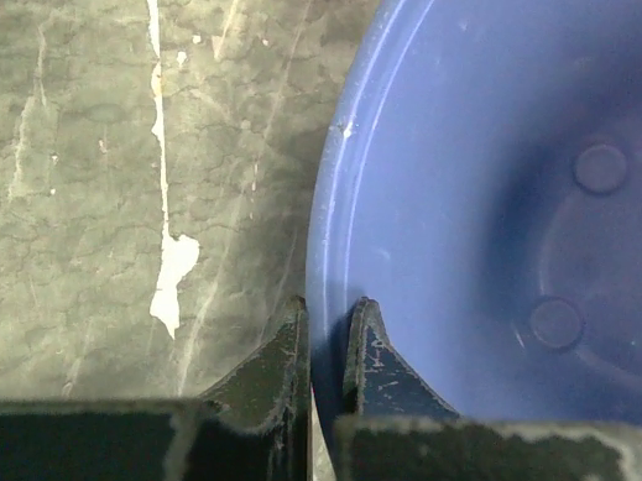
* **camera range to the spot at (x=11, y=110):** 14.6 cm
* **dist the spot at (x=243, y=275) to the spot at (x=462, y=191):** 8.6 cm
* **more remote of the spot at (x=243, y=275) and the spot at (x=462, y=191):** the spot at (x=243, y=275)
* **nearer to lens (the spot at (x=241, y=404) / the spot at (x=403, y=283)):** the spot at (x=241, y=404)
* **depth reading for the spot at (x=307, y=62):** 21.5 cm
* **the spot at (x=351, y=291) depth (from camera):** 13.9 cm
